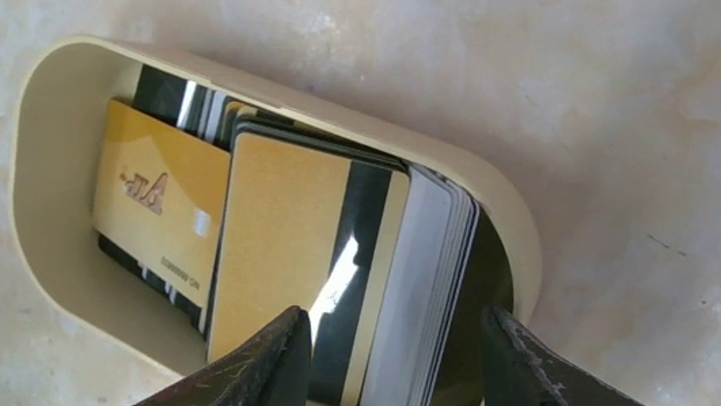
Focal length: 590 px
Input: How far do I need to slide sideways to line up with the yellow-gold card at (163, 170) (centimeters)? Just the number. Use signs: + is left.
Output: 8.4
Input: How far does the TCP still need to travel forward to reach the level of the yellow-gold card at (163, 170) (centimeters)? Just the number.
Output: 7.2
